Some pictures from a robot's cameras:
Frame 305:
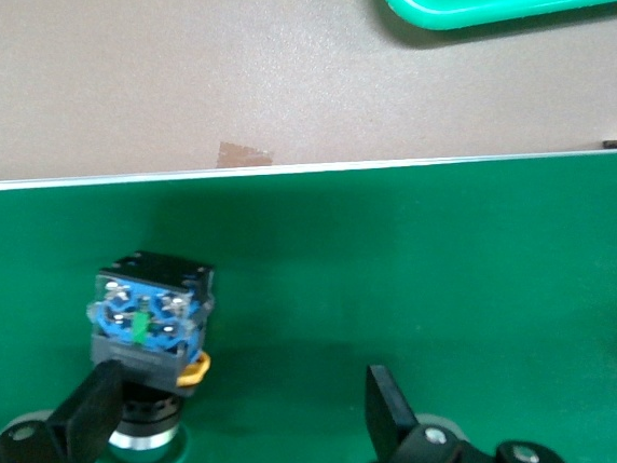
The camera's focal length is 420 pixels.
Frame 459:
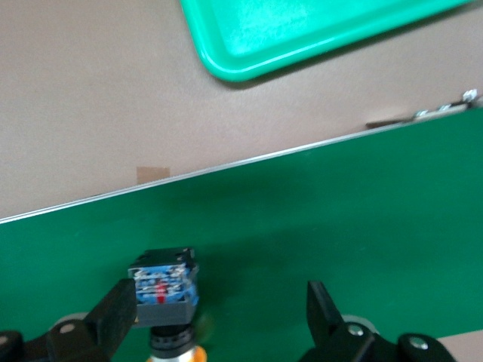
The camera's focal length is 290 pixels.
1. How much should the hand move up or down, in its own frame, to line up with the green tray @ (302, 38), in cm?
up 16.4
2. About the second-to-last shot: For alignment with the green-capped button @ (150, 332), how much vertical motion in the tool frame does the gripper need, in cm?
up 2.4
